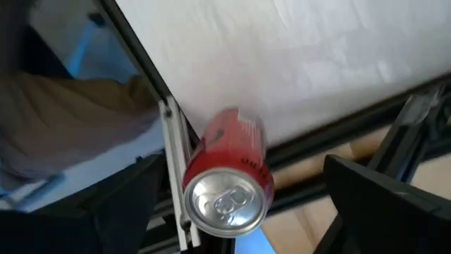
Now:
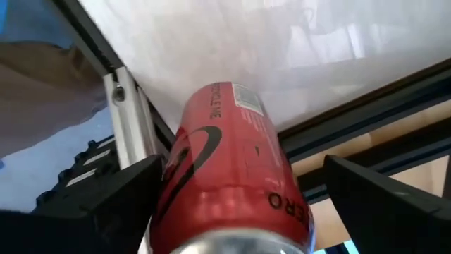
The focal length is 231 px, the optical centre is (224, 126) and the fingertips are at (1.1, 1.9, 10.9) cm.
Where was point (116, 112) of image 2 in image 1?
[166, 125]
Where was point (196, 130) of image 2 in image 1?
[214, 132]
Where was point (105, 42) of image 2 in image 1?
[162, 80]
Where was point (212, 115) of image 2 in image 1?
[222, 124]
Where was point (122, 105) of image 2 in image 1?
[170, 121]
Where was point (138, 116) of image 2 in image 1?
[179, 128]
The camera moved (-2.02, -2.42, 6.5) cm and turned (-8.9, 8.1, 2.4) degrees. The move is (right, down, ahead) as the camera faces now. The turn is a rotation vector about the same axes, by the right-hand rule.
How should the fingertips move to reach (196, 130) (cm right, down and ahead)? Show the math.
In image 1: (214, 132)
Lens distortion: small
Without the rotation = (214, 132) rotated by (8.9, -8.1, -2.4) degrees = (180, 97)
Shift in y = 97 - 130 = -33 px
Pixels from centre = 97 - 126 = -29 px
Depth = (focal length · move down - pixels from centre · move ahead) / shift = (231 · (-2.42) - (-29) · 6.5) / (-33) = (-559.02 - (-188.5)) / (-33) = -370.52 / (-33) = 11.2 cm
Right of the camera = (x - centre x) · depth / focal length = (196 - 224) · 11.2 / 231 = -1.4 cm
Down from the camera = (y - centre y) · depth / focal length = (130 - 126) · 11.2 / 231 = 0.2 cm
Offset = (right, down, depth) - fingertips = (-1.4, 0.2, 11.2) - (1.1, 1.9, 10.9) = (-2.5, -1.7, 0.3) cm
Would closing now pinch that exact spot? maybe
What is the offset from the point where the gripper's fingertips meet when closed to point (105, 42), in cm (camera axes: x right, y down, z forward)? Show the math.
In image 1: (162, 80)
Lens distortion: small, but the shift is too small to rely on once the turn is undone
Depth ≈ 15.6 cm
Right of the camera = (x - centre x) · depth / focal length = (105 - 224) · 15.6 / 231 = -8.0 cm
Down from the camera = (y - centre y) · depth / focal length = (42 - 126) · 15.6 / 231 = -5.7 cm
Offset = (right, down, depth) - fingertips = (-8.0, -5.7, 15.6) - (1.1, 1.9, 10.9) = (-9.1, -7.6, 4.7) cm
Would closing now pinch that exact spot? no
